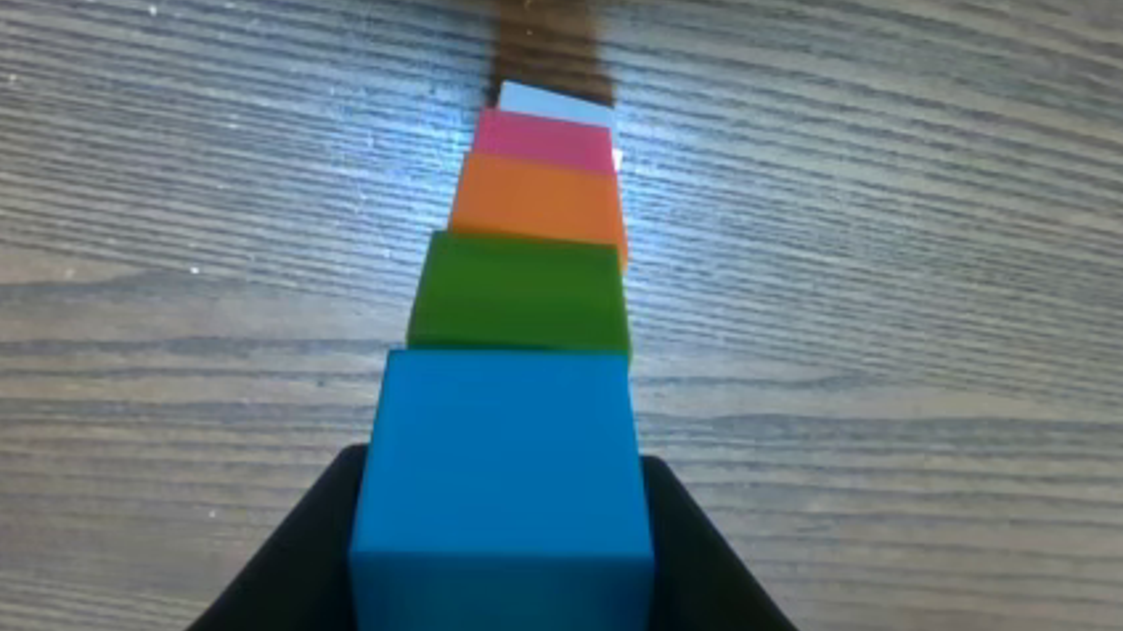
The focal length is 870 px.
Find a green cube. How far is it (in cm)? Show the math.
Position in the image: (515, 292)
Opposite edges: (419, 288), (622, 298)
Span in the image = √((622 − 419)² + (298 − 288)²) = 203 px
True span ≈ 2.5 cm
Distance = focal length × true span / span in the image = 870 × 2.5 / 203 = 10.7 cm
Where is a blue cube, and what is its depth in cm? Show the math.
Position in the image: (504, 542)
Opposite edges: (356, 524), (647, 524)
Span in the image = 647 − 356 = 291 px
True span ≈ 2.5 cm
Distance = focal length × true span / span in the image = 870 × 2.5 / 291 = 7.5 cm
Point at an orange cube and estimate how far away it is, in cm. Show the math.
Position in the image: (538, 200)
Opposite edges: (460, 191), (621, 219)
Span in the image = √((621 − 460)² + (219 − 191)²) = 163 px
True span ≈ 2.4 cm
Distance = focal length × true span / span in the image = 870 × 2.4 / 163 = 12.8 cm
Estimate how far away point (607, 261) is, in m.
0.12
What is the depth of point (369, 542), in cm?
7.3
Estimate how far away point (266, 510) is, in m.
0.25
